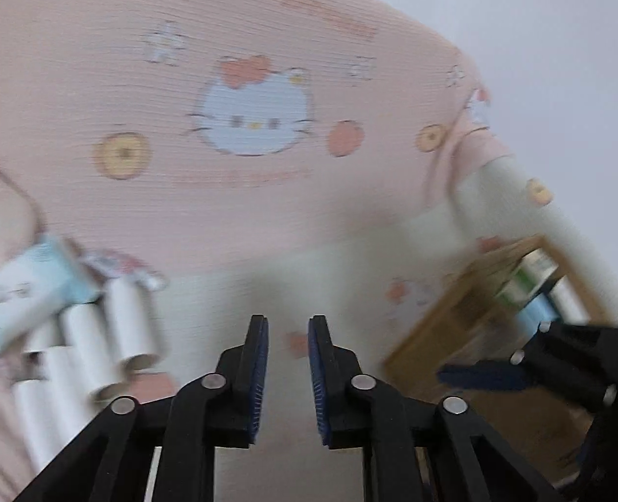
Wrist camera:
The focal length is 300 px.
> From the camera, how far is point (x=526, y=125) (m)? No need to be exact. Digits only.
0.49
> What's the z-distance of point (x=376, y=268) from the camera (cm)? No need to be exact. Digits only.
49
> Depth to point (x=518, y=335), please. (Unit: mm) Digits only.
195
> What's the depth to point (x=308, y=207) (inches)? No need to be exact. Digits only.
20
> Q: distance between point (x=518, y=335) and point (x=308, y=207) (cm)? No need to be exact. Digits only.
38
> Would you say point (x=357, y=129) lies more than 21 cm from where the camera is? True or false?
True
